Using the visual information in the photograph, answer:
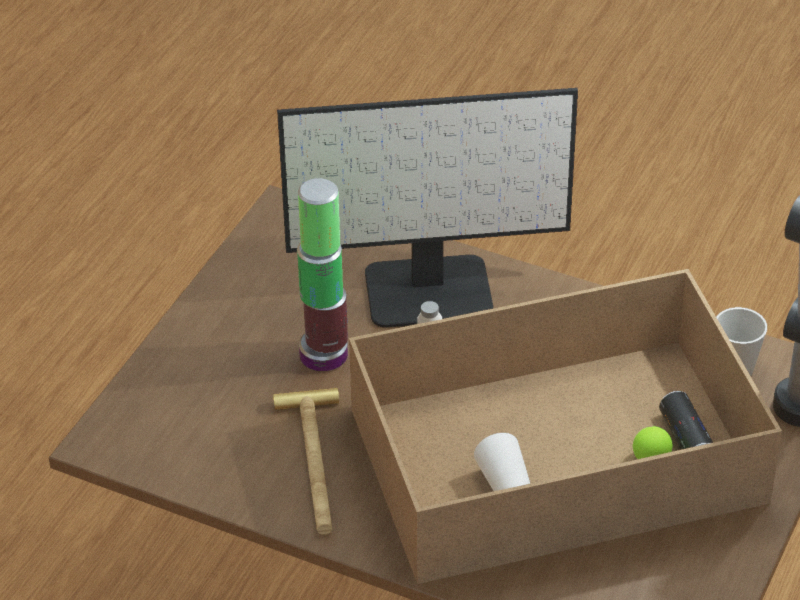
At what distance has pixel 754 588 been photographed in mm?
3384

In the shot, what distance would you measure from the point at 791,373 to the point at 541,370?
430 mm

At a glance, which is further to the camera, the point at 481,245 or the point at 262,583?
the point at 481,245

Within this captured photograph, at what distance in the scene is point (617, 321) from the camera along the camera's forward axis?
371.0 cm

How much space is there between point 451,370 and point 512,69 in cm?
213.9

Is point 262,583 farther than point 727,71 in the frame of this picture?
No

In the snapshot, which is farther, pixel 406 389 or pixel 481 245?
pixel 481 245

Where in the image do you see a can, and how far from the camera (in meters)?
(683, 420), 3.579 meters

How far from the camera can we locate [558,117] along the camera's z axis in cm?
365.1

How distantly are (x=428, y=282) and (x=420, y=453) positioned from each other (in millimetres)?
408

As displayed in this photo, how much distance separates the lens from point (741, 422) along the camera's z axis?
3553 mm

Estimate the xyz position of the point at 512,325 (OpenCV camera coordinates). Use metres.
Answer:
(0.190, 0.043, 3.644)

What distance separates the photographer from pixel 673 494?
3428 millimetres

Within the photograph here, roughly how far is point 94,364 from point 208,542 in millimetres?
607

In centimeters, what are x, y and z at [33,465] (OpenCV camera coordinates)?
(-79.0, 35.7, 464.8)

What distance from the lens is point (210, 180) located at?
5.35 metres

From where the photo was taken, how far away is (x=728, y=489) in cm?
345.9

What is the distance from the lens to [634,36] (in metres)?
5.78
